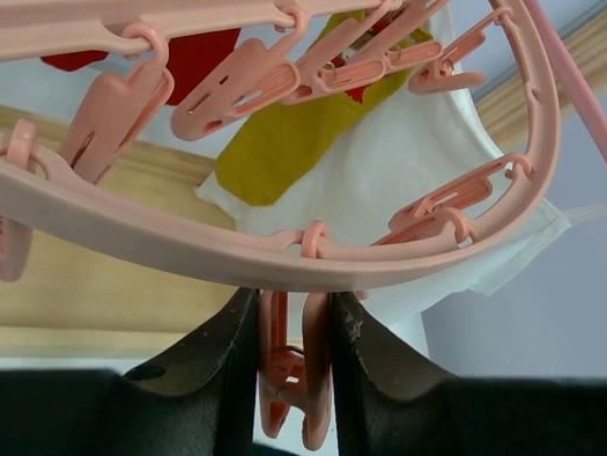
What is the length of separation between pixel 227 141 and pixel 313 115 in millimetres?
289

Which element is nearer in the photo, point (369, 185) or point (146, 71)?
point (146, 71)

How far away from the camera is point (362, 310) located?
0.111 metres

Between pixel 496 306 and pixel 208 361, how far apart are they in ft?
2.225

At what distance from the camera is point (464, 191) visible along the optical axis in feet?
0.595

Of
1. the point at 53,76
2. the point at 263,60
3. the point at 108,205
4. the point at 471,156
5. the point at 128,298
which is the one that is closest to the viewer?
the point at 108,205

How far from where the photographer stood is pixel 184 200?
572 millimetres

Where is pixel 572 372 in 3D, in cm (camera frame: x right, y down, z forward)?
(34.7, 18.5, 57.7)

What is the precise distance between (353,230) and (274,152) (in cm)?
11.2

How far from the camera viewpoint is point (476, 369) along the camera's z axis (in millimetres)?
688

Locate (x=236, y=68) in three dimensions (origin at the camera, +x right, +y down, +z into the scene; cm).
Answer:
(-2.7, -6.5, 18.3)

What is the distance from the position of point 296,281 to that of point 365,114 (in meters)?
0.302

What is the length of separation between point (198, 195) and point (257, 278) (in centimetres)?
49.1

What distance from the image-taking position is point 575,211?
0.282 meters

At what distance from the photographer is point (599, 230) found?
57.7 cm

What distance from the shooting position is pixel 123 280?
493mm

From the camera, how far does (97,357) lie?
0.448 m

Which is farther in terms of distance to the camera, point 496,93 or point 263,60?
point 496,93

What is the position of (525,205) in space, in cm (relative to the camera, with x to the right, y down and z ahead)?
(8.3, -0.8, 16.7)

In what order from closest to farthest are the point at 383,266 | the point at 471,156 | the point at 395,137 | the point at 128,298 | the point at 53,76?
the point at 383,266, the point at 471,156, the point at 395,137, the point at 128,298, the point at 53,76

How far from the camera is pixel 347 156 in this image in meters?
0.409

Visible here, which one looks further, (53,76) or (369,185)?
(53,76)

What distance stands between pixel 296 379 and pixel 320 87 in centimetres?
13.8
